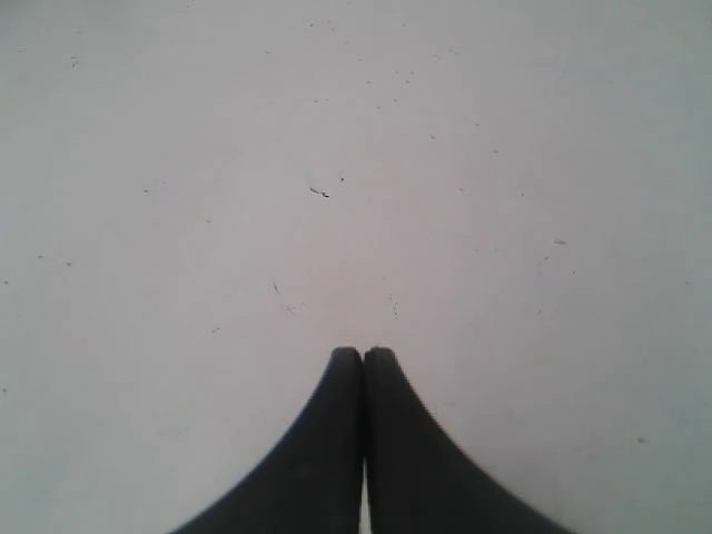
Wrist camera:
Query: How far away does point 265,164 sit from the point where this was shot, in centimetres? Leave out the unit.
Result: 33.7
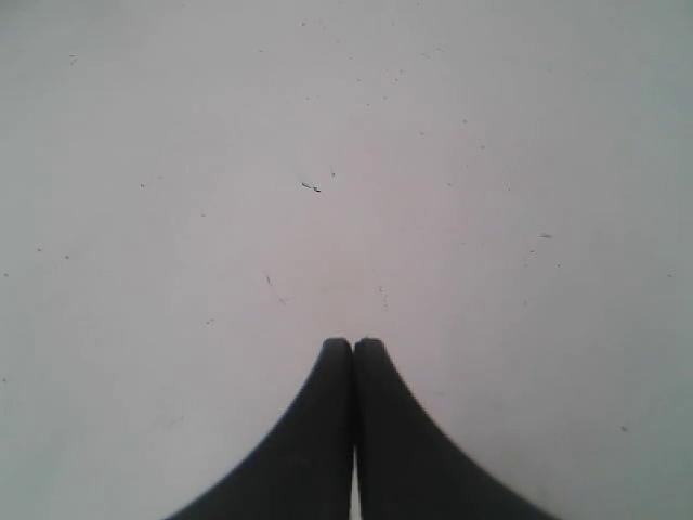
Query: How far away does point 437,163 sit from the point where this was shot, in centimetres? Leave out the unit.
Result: 32.5
